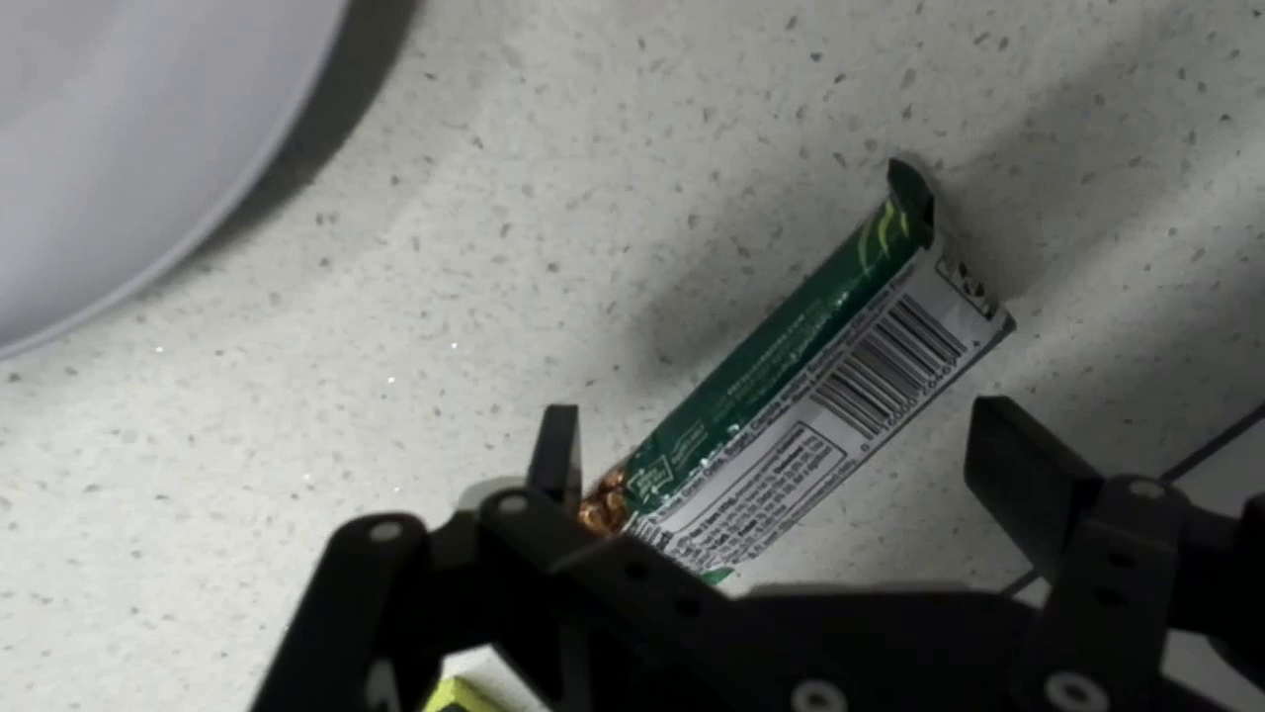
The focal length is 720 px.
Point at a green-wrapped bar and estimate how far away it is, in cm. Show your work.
Location: (782, 397)
Edge pixels: (745, 339), (872, 454)
Apparent size = √((872 − 745)² + (454 − 339)²) = 171 px
Real size ≈ 4.3 cm
Distance = focal length × real size / apparent size = 720 × 4.3 / 171 = 18.1 cm
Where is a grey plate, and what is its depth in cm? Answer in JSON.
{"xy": [127, 147], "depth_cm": 13.5}
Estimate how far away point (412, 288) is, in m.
0.165
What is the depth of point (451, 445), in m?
0.188
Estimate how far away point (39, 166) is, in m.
0.136
